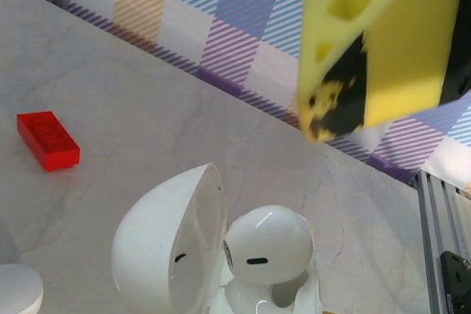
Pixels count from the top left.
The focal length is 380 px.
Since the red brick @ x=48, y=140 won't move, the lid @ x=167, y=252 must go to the left in the image to meet it.
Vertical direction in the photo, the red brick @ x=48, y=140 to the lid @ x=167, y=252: down.
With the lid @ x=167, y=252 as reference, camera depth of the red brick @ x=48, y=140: farther.
